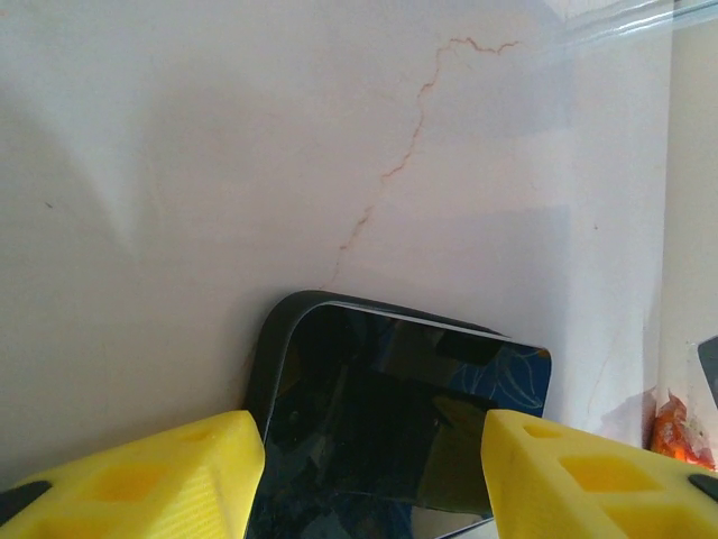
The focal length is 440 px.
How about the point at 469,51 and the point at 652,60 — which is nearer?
the point at 469,51

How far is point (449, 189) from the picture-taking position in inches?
6.51

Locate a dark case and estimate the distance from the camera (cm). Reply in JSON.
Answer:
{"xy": [260, 354], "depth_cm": 10.3}

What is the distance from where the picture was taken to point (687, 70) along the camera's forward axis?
0.523 metres

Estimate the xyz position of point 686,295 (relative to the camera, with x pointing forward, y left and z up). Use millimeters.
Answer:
(526, -393, -33)

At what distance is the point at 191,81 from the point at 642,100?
1.450 feet

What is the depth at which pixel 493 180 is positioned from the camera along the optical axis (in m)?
0.191

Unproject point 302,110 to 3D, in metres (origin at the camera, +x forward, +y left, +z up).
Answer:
(0.112, 0.015, 0.040)

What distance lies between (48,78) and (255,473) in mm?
84

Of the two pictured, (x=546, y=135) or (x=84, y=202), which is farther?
(x=546, y=135)

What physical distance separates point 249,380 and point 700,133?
62.4 cm

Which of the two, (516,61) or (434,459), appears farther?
(516,61)

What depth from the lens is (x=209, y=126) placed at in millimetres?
94

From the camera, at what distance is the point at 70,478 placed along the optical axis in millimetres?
65

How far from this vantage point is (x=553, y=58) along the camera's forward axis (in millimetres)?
238

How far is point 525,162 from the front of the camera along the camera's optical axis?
215 mm

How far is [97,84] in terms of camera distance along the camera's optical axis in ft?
0.256
